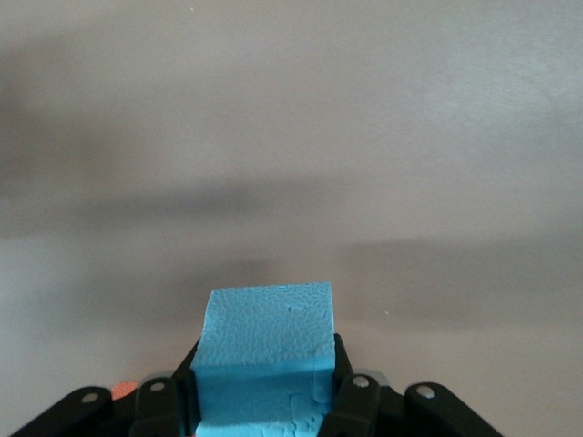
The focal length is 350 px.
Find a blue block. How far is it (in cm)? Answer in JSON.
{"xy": [264, 361], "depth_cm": 12.7}
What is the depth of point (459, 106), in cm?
23.3
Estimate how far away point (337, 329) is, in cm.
28.4
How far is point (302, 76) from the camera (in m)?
0.249
